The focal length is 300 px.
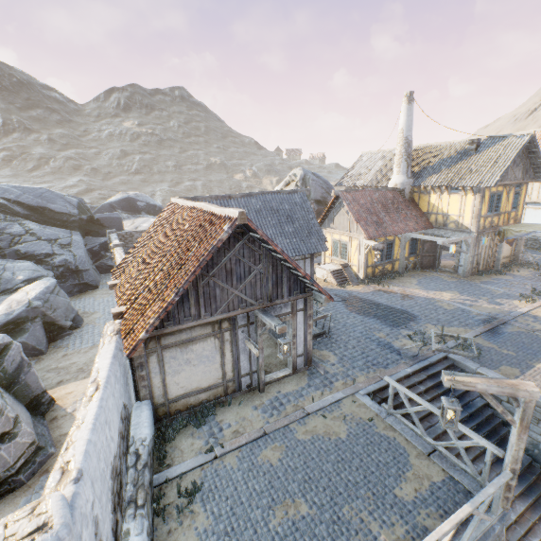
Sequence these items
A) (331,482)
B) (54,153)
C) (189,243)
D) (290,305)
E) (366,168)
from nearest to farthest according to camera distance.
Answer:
(331,482), (189,243), (290,305), (366,168), (54,153)

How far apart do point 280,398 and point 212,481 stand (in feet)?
10.6

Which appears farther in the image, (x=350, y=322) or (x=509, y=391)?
(x=350, y=322)

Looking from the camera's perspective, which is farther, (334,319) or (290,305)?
(334,319)

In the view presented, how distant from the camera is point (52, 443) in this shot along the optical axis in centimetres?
824

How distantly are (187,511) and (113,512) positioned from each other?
1.83 metres

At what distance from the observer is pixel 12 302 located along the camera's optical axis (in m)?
12.8

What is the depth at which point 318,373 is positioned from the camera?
11.1m

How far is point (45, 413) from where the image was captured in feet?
30.8

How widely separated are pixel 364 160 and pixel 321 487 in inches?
1079

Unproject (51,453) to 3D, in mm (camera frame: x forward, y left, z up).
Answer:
(7962, 5744, -4783)

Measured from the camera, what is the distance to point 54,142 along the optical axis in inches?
2742

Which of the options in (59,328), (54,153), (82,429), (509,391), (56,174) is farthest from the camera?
(54,153)

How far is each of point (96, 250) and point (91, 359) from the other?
548 inches

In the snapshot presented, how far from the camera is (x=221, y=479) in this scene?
24.0 ft

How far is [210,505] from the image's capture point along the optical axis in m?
6.74

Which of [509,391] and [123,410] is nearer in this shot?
[509,391]

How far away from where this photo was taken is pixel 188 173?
237ft

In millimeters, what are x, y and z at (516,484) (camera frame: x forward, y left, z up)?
(9536, -7435, -6456)

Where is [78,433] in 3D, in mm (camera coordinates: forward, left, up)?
(4874, 3092, -2610)

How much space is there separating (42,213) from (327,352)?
22.8 metres

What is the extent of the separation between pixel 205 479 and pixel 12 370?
21.2 feet

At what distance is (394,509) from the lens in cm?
663
